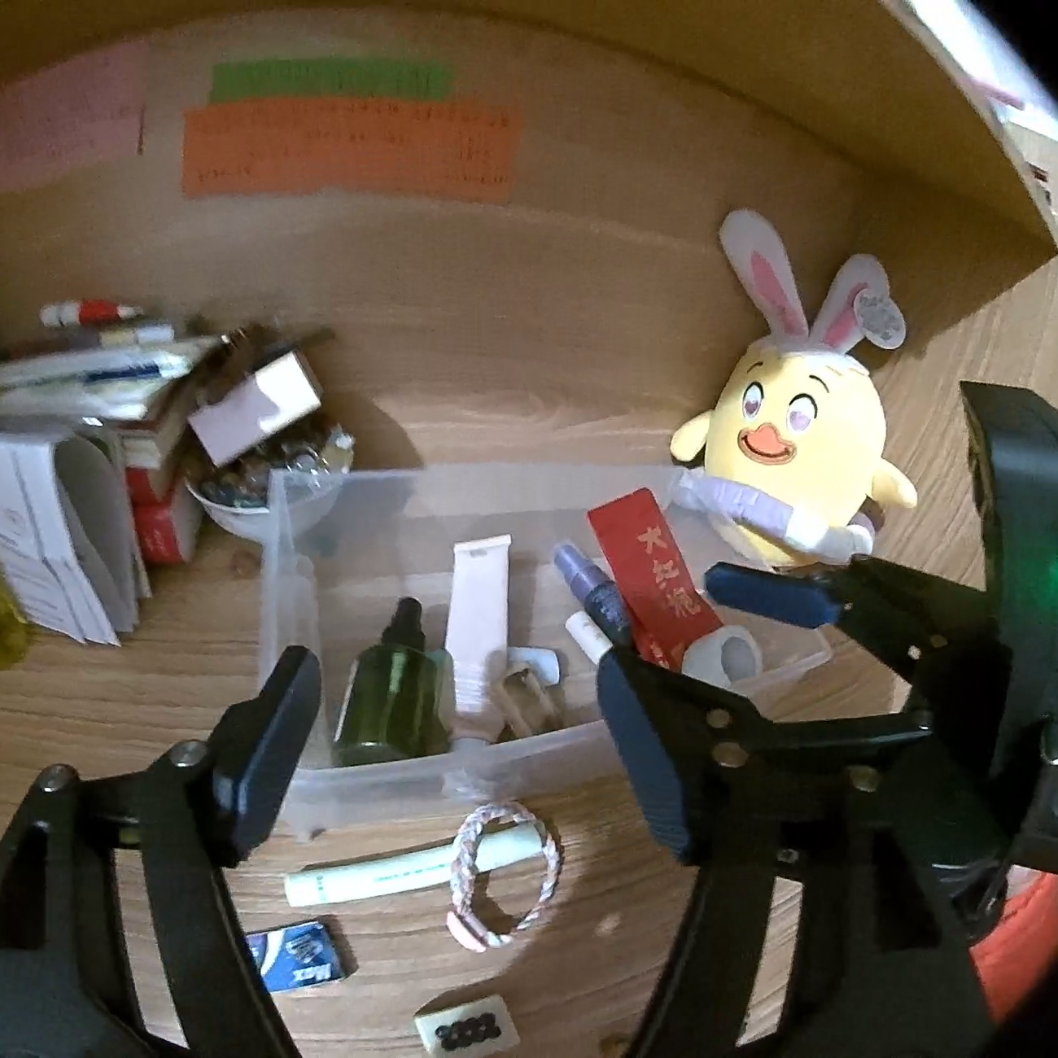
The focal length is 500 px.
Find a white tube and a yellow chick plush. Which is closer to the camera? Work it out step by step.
White tube: pixel (476, 644), depth ≈ 24.3 cm
Yellow chick plush: pixel (793, 427), depth ≈ 28.8 cm
Compare the depths: 24.3 < 28.8
Closer: white tube
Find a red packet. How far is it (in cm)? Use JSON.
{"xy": [634, 538], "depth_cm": 25.8}
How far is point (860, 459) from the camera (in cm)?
26.8
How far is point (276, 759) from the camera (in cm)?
8.1
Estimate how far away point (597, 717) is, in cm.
24.2
